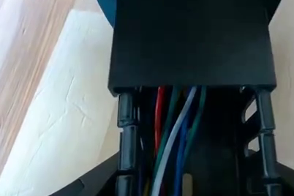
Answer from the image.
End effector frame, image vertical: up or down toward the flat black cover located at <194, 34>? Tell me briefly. That's a move up.
